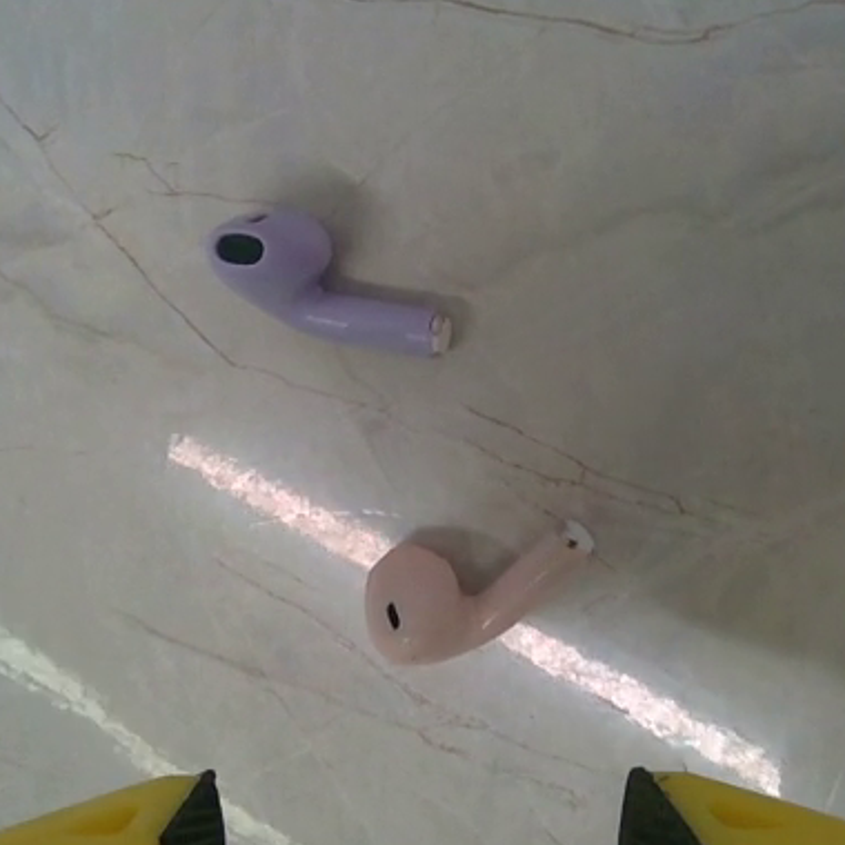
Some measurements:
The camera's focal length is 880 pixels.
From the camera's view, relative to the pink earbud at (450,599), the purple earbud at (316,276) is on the left.
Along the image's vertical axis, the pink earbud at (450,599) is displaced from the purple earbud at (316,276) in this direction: down.
